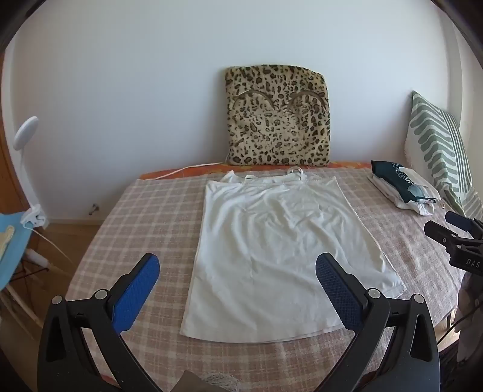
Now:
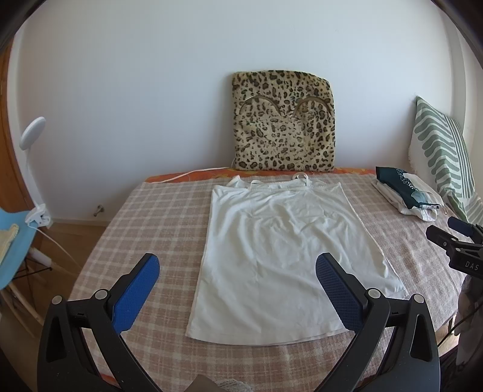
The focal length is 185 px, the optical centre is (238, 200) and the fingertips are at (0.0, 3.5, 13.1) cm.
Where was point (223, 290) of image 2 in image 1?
[217, 287]
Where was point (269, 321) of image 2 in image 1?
[264, 317]
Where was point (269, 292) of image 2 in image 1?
[264, 288]
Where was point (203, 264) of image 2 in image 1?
[197, 261]
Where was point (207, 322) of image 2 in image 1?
[202, 319]
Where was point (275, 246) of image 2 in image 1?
[270, 241]
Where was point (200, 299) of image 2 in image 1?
[194, 297]
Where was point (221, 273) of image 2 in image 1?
[215, 269]
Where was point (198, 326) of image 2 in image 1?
[193, 324]
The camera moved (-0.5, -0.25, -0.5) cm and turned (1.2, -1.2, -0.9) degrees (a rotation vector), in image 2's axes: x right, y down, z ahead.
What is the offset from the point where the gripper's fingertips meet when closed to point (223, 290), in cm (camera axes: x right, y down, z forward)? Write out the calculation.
In image 1: (217, 287)
Lens distortion: small
Without the rotation = (217, 287) rotated by (-1.2, 1.2, 0.9) degrees = (219, 291)
Parallax in x = 219 - 223 = -4 px, too small to triangulate
Estimated depth ≈ 26.0 cm
Right of the camera ≈ -2.4 cm
Down from the camera ≈ 13.8 cm
Offset = (right, down, depth) - fingertips = (-2.4, 13.8, 26.0) - (0.0, 3.5, 13.1) = (-2.4, 10.3, 12.9) cm
Would closing now pinch that exact spot? no
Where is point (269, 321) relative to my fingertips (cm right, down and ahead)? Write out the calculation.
In image 1: (264, 317)
Lens distortion: too large to triangulate
Estimated depth ≈ 21.8 cm
Right of the camera ≈ 4.3 cm
Down from the camera ≈ 16.9 cm
Offset = (right, down, depth) - fingertips = (4.3, 16.9, 21.8) - (0.0, 3.5, 13.1) = (4.3, 13.4, 8.7) cm
Would closing now pinch that exact spot? no
